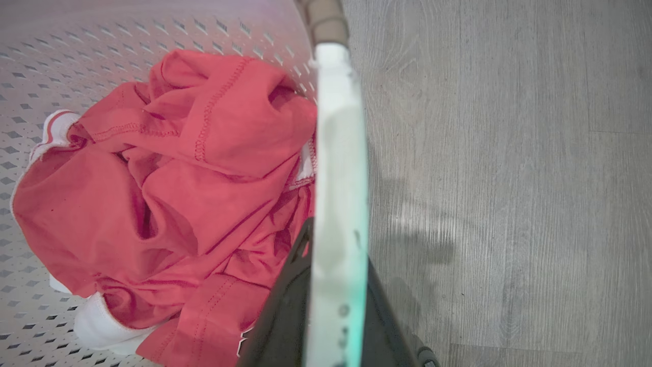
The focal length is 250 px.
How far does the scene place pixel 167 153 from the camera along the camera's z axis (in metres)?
0.14

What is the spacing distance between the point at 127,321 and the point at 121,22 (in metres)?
0.18

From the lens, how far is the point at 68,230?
0.15 metres

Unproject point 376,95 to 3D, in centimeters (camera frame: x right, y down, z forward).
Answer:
(8.1, -13.2, 38.5)

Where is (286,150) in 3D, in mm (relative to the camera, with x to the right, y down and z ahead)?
(-20, -17, 137)

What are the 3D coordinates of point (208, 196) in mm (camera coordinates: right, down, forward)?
(-63, 8, 139)

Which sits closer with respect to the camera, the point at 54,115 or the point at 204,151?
the point at 204,151

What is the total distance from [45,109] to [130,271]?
6.09 inches

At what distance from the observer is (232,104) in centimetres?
11.9

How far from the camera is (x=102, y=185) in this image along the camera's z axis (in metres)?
0.15

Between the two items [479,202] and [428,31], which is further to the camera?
[428,31]

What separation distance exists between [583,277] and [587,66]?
302 millimetres

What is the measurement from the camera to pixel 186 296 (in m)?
0.16

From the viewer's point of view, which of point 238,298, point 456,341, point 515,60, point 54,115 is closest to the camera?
point 238,298

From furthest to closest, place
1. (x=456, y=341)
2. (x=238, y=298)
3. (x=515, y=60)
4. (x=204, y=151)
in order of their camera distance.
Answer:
(x=515, y=60), (x=456, y=341), (x=238, y=298), (x=204, y=151)

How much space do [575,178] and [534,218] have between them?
0.08 metres

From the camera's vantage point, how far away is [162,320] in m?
0.16

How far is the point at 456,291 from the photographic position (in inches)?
13.25

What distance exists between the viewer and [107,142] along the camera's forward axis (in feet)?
0.50

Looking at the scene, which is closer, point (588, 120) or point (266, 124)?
point (266, 124)

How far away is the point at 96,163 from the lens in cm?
15.6

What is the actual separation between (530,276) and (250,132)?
1.336 feet

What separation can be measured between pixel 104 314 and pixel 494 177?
0.44 m
